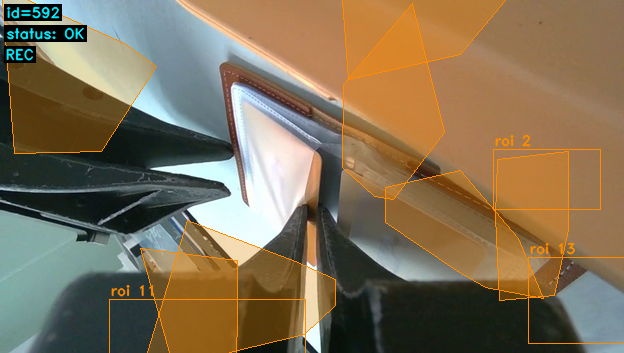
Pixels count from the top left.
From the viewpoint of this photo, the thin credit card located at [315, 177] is 136 millimetres away.
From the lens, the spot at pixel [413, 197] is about 110 millimetres away.
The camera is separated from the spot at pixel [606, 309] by 94 millimetres.
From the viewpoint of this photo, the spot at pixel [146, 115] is 177 millimetres away.
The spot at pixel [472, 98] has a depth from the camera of 64 millimetres.
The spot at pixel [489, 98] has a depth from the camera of 65 millimetres.
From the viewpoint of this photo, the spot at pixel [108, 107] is 171 millimetres away.
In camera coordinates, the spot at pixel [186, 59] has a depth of 179 millimetres.
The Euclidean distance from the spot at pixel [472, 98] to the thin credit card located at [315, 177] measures 80 millimetres.
